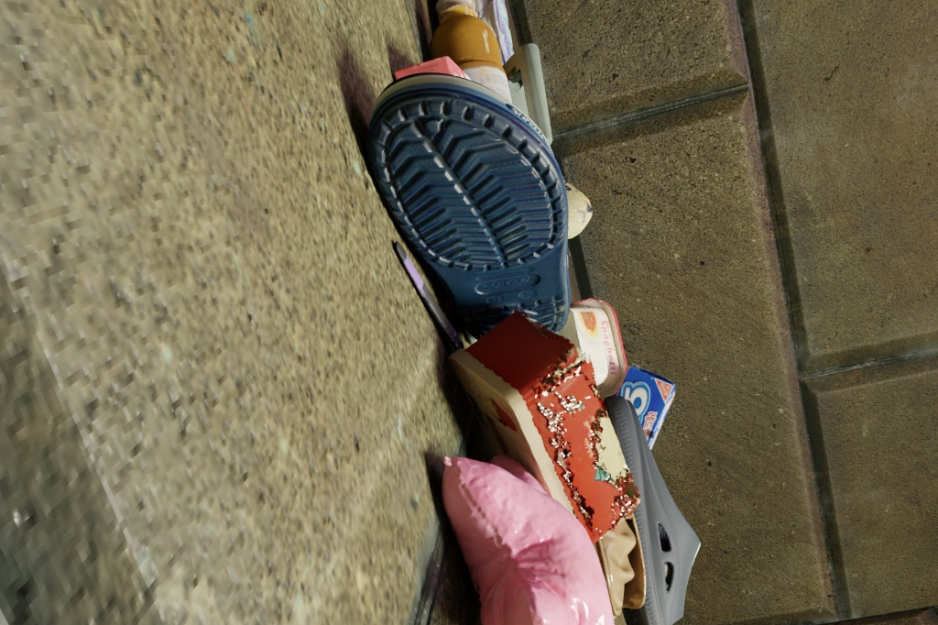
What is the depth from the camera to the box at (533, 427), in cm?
59.5
